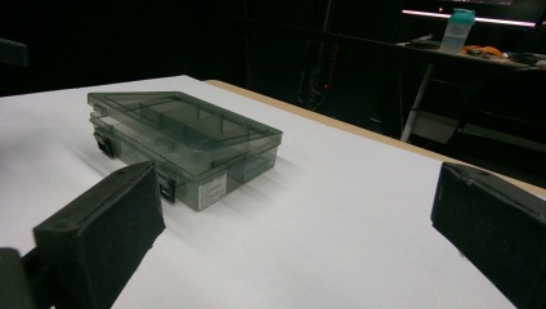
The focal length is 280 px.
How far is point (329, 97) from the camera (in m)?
2.157
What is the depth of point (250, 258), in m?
0.222
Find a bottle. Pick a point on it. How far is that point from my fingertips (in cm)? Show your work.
Where the fingertips would meet: at (294, 170), depth: about 11.2 cm
Bottle: at (461, 30), depth: about 108.1 cm
Forward = object depth - fingertip depth = 108.1 - 11.2 = 96.9 cm
Right of the fingertips: about 72.7 cm
Down from the fingertips: about -48.8 cm
Distance = sqrt(forward^2 + right^2 + down^2) = sqrt(96.9^2 + 72.7^2 + (-48.8)^2) = 130.6 cm
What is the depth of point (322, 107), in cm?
219.1
